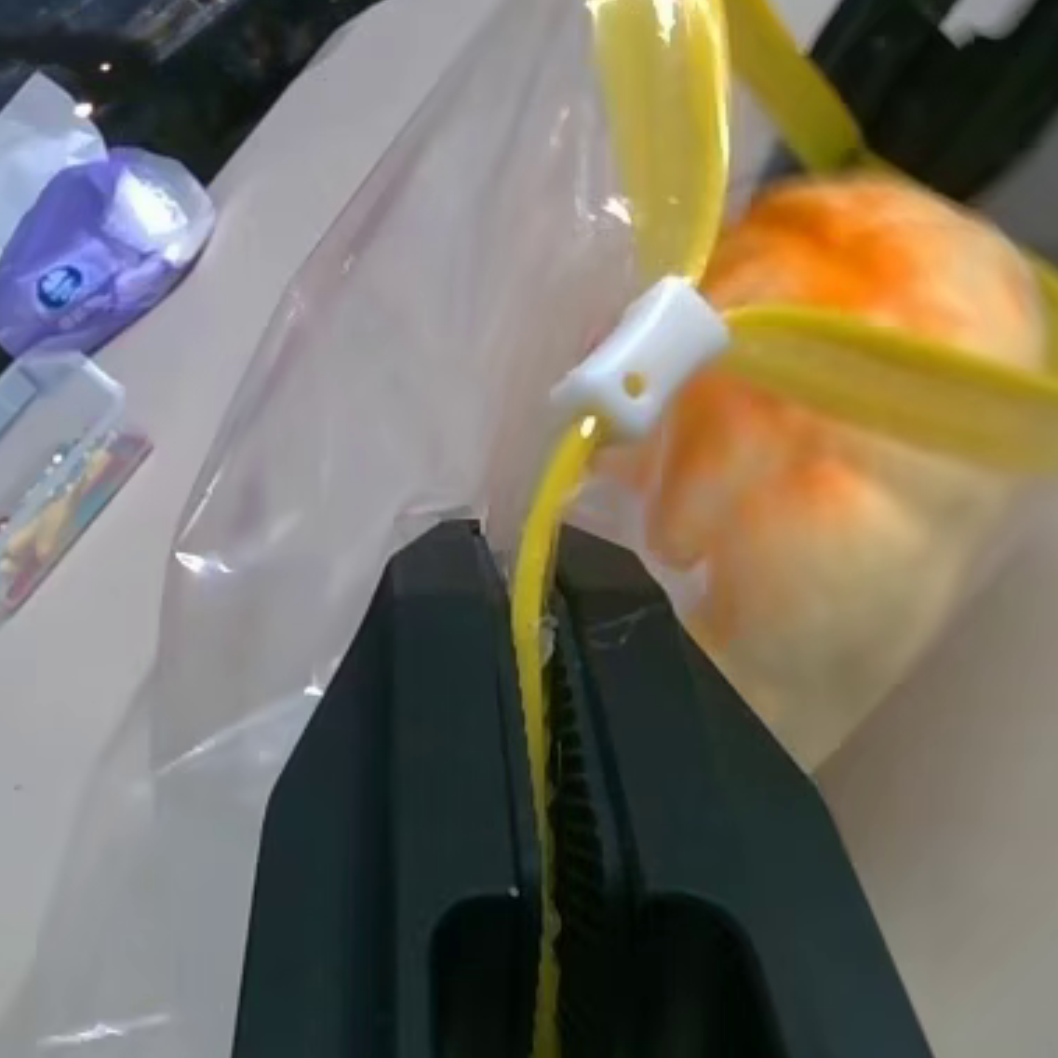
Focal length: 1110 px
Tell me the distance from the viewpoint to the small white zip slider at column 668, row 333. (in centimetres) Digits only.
8.4
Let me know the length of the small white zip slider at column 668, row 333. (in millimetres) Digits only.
12
